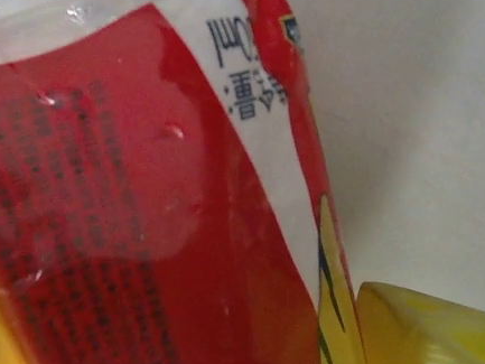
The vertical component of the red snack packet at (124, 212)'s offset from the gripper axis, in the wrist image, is 0.036 meters up.
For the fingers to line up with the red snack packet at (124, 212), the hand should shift 0.010 meters left.
